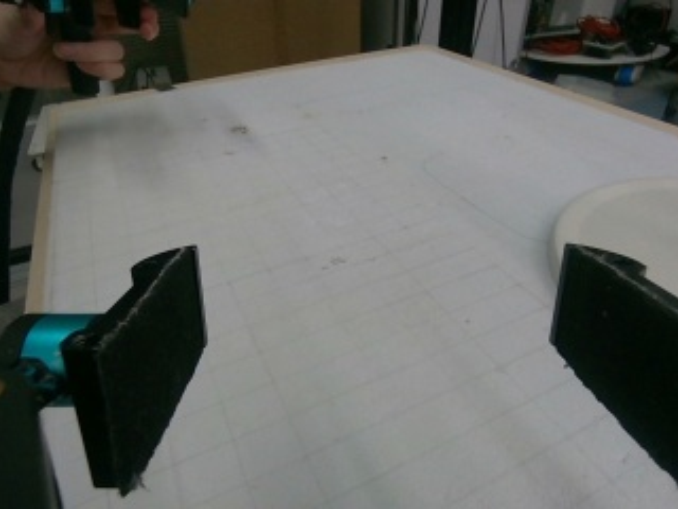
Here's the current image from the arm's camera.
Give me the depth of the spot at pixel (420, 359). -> 21.4 cm
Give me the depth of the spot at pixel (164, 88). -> 58.8 cm
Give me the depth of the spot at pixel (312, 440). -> 18.3 cm
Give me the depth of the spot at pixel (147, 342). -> 7.3 cm
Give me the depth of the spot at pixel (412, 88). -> 54.0 cm
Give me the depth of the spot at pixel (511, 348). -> 21.7 cm
